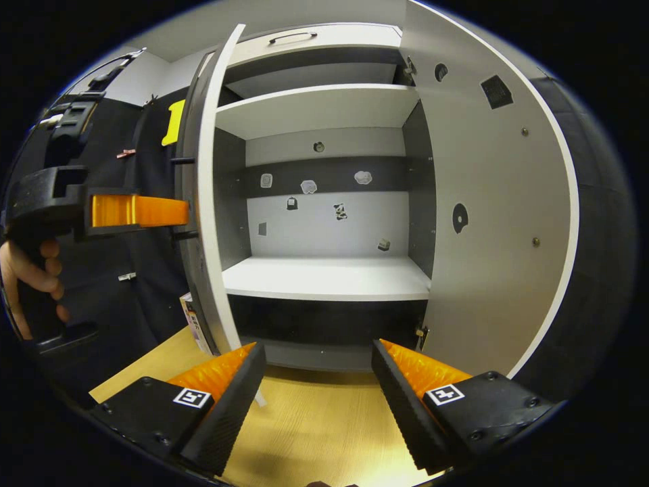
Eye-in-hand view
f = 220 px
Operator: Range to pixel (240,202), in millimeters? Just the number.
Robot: 618
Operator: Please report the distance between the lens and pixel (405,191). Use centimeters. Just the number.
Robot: 58.6
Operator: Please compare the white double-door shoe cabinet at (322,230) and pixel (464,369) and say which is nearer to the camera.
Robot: pixel (464,369)
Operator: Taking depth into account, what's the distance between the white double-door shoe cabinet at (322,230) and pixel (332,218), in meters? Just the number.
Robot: 0.051
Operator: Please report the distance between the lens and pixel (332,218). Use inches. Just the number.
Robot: 24.7
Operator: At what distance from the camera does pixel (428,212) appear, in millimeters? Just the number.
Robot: 414
